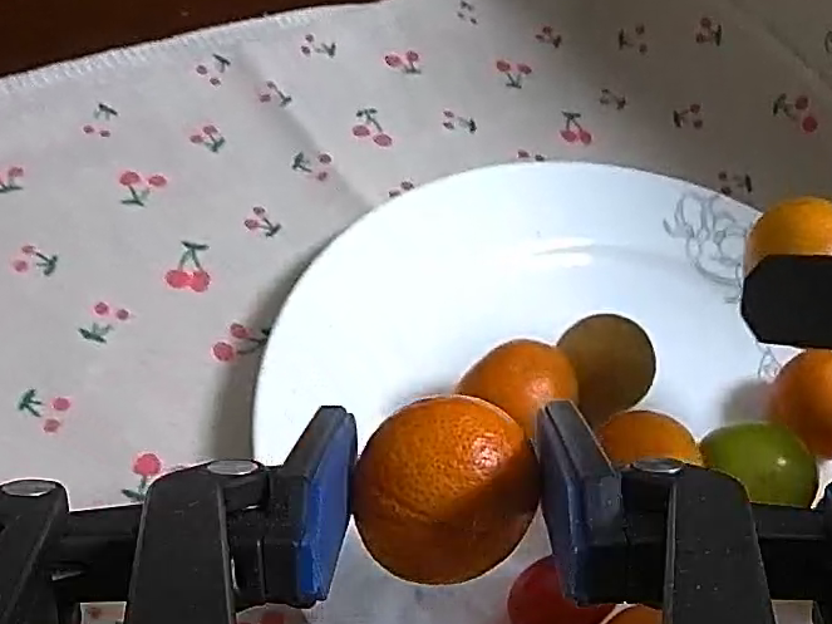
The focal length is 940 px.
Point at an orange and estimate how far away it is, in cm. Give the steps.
Position in the image: (448, 481)
Opposite edges: (445, 397), (445, 583)
Size in pixels = 583 - 397 = 186 px
Real size: about 3.0 cm
Distance = focal length * real size / size in pixels = 940 * 3.0 / 186 = 15.2 cm
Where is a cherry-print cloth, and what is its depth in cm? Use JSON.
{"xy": [29, 276], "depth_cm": 24.3}
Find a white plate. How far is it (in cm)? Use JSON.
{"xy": [476, 260], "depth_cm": 27.3}
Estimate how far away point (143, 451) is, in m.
0.214
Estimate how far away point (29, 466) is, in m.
0.203
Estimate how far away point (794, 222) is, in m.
0.199
